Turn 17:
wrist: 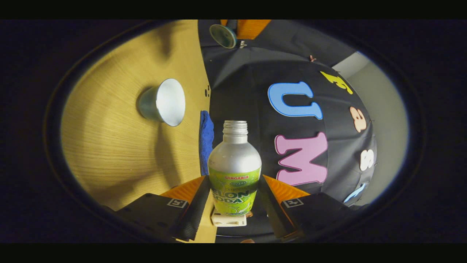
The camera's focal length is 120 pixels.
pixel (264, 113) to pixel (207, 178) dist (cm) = 52.5
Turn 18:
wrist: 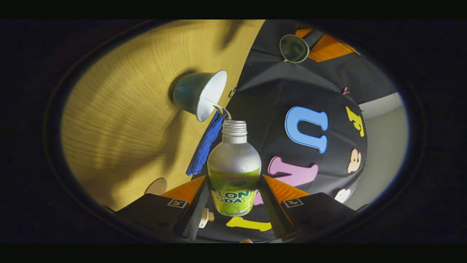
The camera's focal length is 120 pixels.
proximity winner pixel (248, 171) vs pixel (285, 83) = pixel (248, 171)
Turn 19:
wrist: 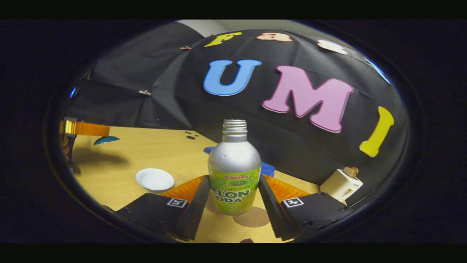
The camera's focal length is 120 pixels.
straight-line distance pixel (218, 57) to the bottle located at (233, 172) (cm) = 62.6
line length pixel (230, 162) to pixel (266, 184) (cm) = 5.2
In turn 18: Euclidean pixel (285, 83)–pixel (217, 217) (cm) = 85.7
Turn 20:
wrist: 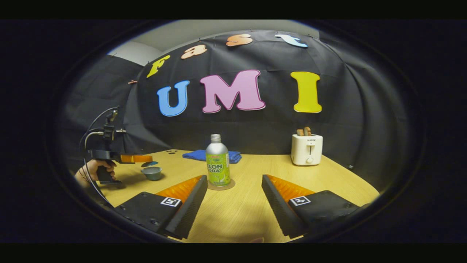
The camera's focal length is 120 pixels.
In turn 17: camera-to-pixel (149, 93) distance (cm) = 9.9
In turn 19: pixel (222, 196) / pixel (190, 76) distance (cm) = 61.5
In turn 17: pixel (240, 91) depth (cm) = 59.5
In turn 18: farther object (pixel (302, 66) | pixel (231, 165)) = pixel (302, 66)
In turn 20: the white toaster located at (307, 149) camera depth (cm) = 37.4
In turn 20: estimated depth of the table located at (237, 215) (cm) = 16.5
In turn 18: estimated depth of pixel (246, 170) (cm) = 10.5
